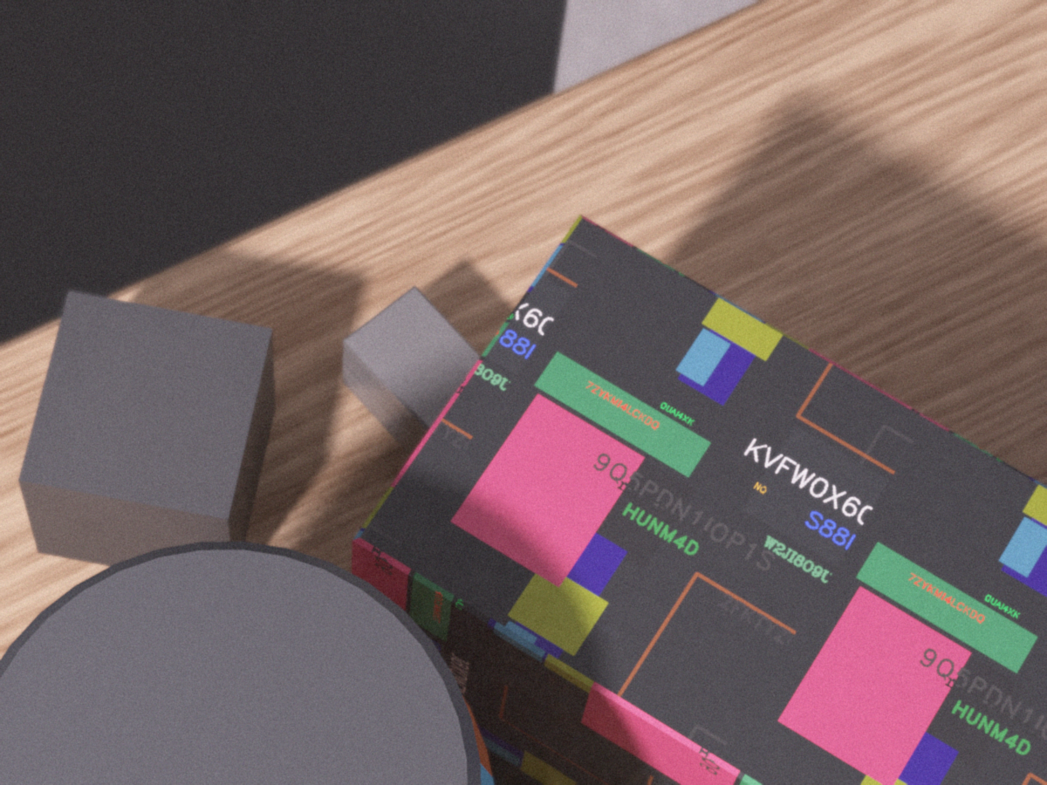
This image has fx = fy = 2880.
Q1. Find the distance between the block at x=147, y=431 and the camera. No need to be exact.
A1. Estimated at 50 cm.

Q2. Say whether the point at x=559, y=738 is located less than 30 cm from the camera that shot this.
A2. no

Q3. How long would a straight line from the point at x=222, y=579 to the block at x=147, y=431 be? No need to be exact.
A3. About 10 cm apart.

